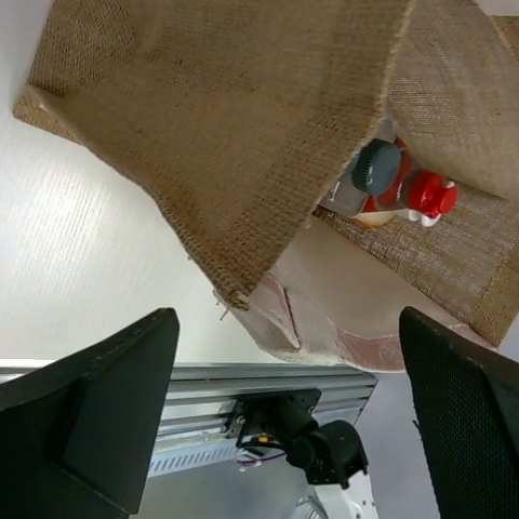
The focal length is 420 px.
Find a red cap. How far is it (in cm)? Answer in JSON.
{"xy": [430, 197], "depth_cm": 30.1}
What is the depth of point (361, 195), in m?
0.294
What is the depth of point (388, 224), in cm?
42.3
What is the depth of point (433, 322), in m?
0.123
